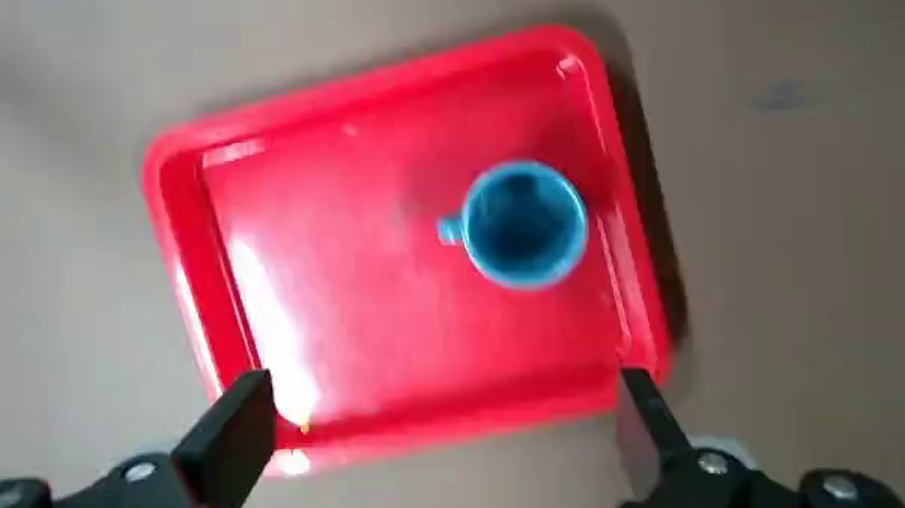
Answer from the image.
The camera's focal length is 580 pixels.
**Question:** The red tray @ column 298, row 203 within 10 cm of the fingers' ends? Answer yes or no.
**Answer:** No.

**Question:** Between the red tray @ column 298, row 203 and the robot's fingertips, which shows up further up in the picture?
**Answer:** The red tray @ column 298, row 203.

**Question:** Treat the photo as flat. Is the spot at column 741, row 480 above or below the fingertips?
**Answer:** Below.

